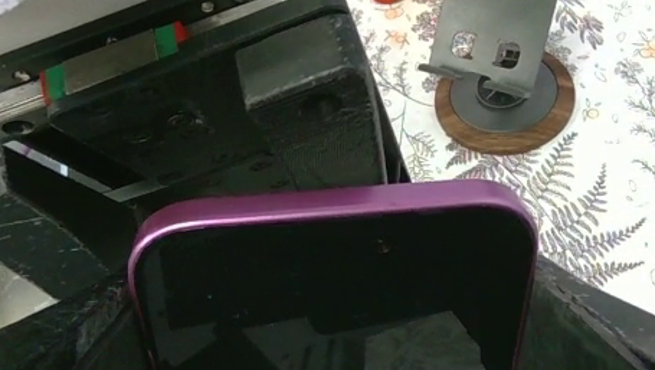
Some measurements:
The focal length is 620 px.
the spot at column 313, row 220 depth value: 101 mm
viewer distance to the spot at column 146, row 68: 113 mm
closer: the spot at column 7, row 246 or the spot at column 346, row 51: the spot at column 346, row 51
